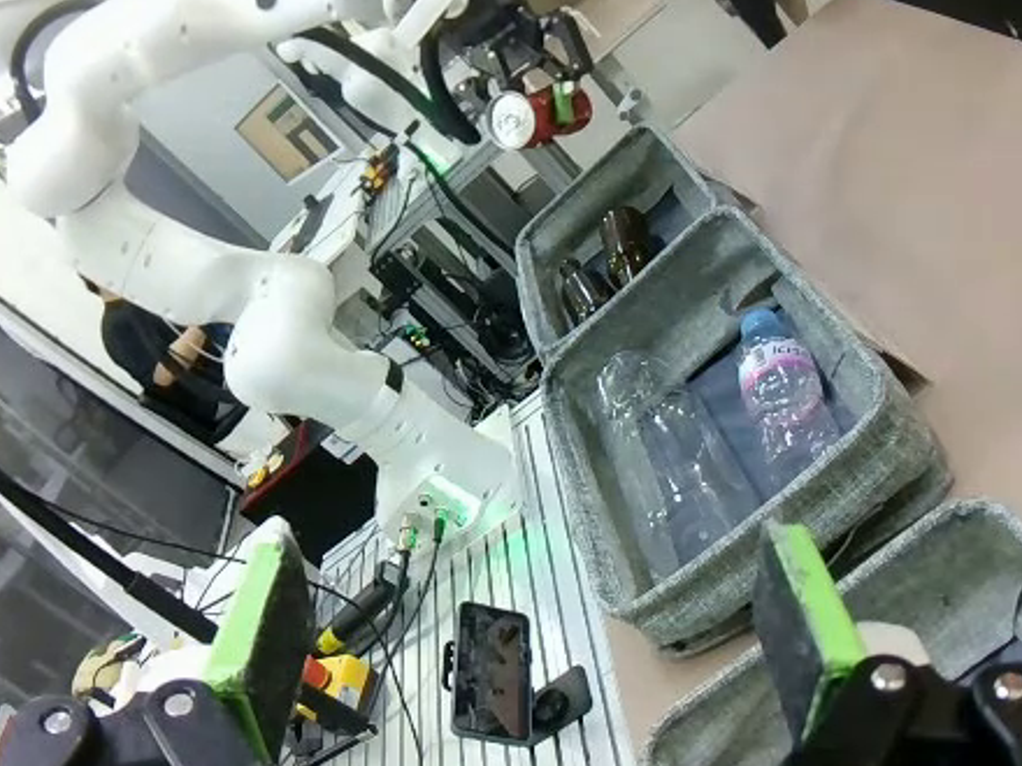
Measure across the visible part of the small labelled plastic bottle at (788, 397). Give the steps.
Actual span ≈ 5.8 cm
Edge pixels: (746, 406), (824, 391)
Apparent span = √((824 − 746)² + (406 − 391)²) = 79 px
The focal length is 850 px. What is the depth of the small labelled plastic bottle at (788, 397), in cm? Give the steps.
Distance from the camera = focal length × actual span / apparent span = 850 × 5.8 / 79 = 62.4 cm
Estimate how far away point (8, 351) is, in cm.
372.3
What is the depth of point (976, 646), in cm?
37.1
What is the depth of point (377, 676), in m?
0.980
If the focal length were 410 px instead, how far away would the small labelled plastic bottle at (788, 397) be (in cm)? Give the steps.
Distance from the camera = focal length × actual span / apparent span = 410 × 5.8 / 79 = 30.1 cm
